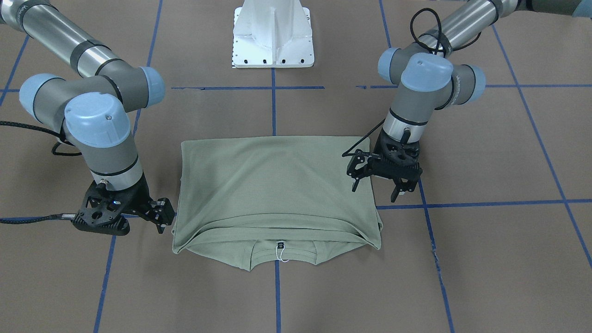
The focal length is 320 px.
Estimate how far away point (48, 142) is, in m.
0.885
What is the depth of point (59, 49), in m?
0.609
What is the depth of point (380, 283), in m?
0.773
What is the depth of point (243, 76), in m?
1.015
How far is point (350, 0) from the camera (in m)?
1.181
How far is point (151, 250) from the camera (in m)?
0.779
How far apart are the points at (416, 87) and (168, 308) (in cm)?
69.9
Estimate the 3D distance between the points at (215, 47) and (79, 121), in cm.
71.8
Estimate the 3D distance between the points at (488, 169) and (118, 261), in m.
1.013
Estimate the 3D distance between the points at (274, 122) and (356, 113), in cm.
25.1
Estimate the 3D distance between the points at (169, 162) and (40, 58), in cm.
58.3
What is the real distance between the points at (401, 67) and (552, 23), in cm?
94.8
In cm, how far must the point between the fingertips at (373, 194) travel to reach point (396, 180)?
7.7
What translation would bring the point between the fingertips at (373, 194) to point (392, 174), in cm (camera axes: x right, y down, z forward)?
2.5, -4.6, -6.8
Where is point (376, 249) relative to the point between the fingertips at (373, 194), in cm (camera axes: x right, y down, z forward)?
2.1, 14.4, 5.3
